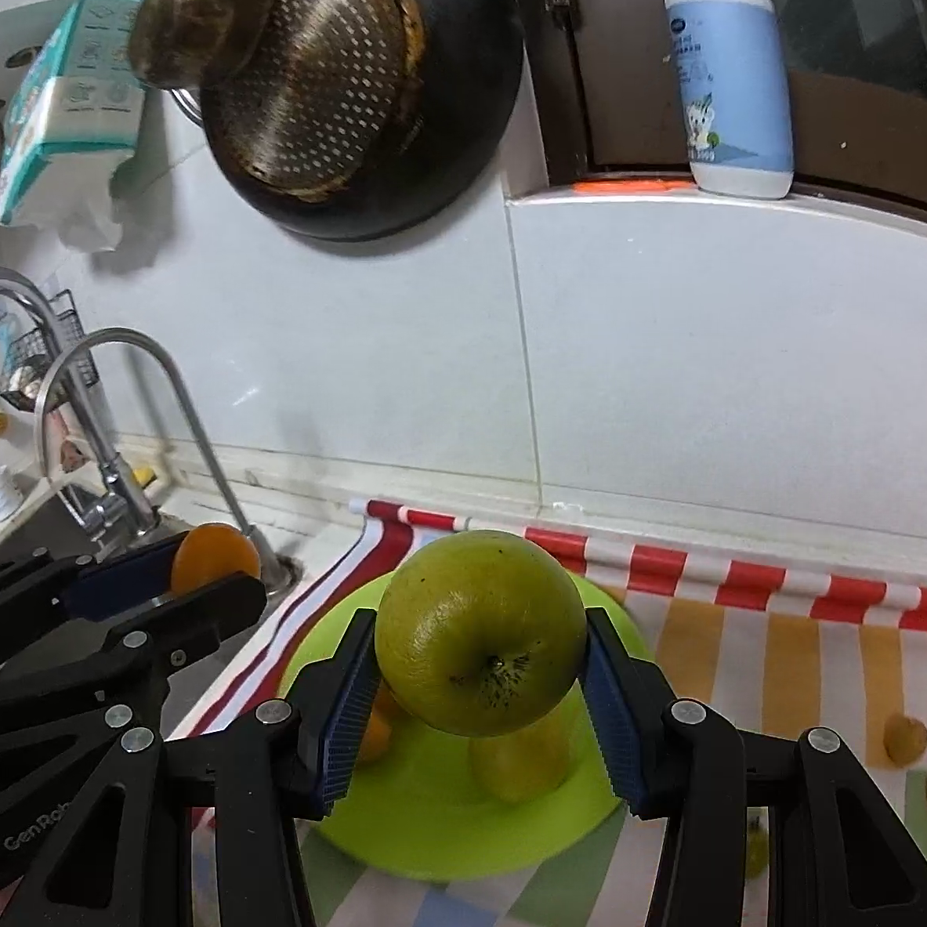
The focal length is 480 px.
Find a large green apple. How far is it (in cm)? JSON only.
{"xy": [479, 621], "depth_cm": 9.5}
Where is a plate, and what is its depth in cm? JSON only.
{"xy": [414, 815], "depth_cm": 20.4}
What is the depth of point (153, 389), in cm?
49.1
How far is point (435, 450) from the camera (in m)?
0.357
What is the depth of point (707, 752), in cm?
6.3
